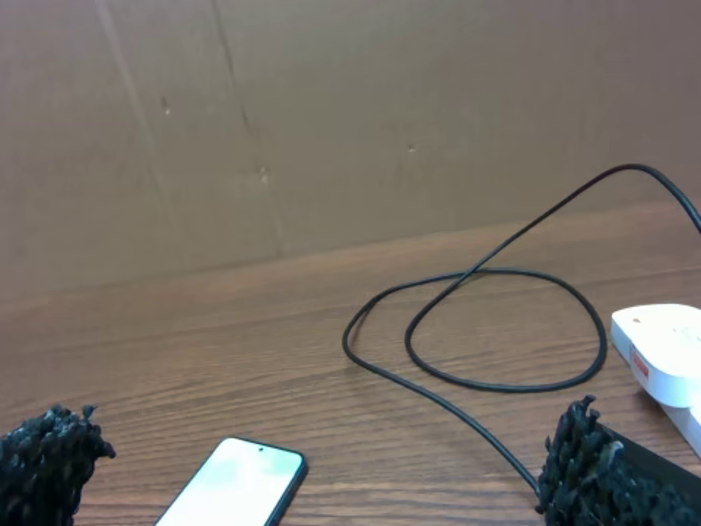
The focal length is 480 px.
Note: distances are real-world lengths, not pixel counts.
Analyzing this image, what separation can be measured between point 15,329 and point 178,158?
0.338m

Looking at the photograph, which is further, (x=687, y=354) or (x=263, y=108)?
(x=263, y=108)

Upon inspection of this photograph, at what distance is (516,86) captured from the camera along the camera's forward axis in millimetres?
550

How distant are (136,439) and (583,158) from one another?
1.861 feet

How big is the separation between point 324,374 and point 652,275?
12.42 inches

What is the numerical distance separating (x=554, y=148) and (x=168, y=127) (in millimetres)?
479

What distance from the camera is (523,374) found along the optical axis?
1.207ft

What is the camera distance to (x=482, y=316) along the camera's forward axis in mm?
446

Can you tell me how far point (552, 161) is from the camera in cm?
58.4

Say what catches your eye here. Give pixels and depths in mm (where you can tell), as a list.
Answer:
- phone (232, 482): 317 mm
- cable (503, 329)

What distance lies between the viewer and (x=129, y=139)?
0.604 meters

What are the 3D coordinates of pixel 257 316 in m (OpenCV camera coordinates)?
(-0.105, 0.060, 0.531)

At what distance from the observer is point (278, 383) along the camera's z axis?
16.36 inches

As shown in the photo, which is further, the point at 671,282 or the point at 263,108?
the point at 263,108

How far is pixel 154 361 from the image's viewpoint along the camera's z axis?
1.601 feet

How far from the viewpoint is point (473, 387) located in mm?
365

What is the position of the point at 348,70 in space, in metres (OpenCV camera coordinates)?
(-0.003, -0.225, 0.553)

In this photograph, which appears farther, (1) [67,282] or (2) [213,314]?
(1) [67,282]
